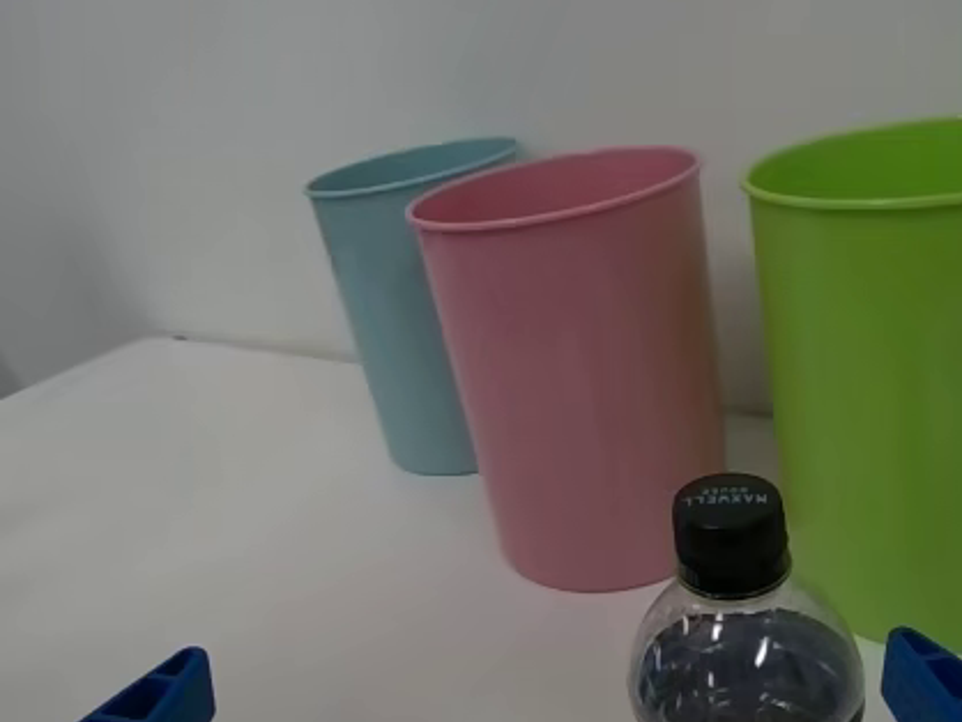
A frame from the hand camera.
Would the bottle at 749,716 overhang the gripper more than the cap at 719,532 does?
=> yes
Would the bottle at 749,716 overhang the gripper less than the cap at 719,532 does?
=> no
